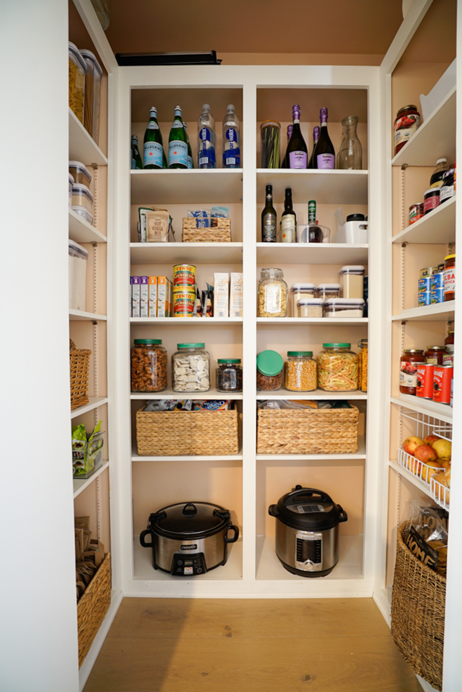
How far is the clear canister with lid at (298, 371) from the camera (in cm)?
159.7
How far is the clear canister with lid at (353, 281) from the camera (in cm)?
157.3
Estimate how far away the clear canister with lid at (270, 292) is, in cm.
156.0
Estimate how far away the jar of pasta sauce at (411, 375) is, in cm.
137.3
